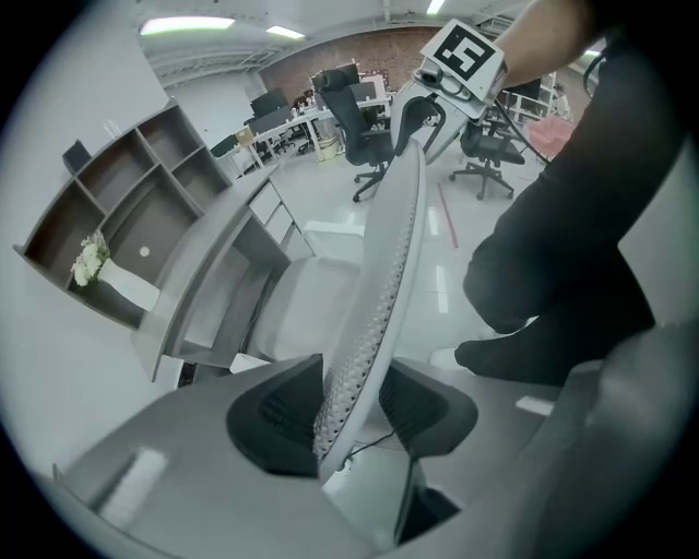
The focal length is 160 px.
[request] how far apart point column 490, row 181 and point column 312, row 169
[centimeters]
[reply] From point column 490, row 181 to point column 312, row 169 it is 237.7 centimeters.
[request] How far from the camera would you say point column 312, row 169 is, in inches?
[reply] The depth of point column 312, row 169 is 87.4 inches.
